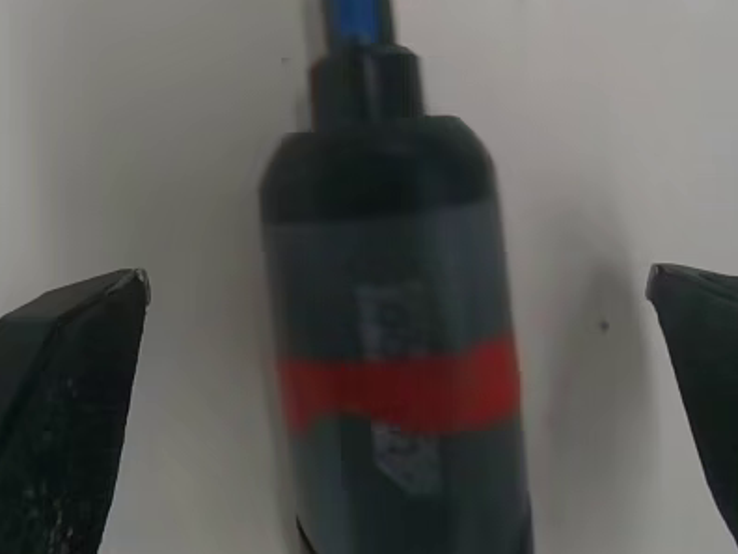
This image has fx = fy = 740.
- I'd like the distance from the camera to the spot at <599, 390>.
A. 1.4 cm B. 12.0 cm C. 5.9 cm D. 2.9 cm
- B.
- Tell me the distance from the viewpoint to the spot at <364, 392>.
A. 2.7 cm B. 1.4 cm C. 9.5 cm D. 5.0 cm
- C.
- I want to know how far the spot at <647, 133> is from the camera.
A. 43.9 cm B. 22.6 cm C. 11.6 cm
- C.
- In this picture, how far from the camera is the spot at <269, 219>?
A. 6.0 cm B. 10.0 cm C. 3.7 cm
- B.
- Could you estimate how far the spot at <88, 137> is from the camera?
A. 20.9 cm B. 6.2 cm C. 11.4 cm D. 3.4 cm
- C.
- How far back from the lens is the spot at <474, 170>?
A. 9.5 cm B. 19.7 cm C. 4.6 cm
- A.
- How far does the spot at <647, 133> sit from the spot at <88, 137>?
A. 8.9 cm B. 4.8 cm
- A.
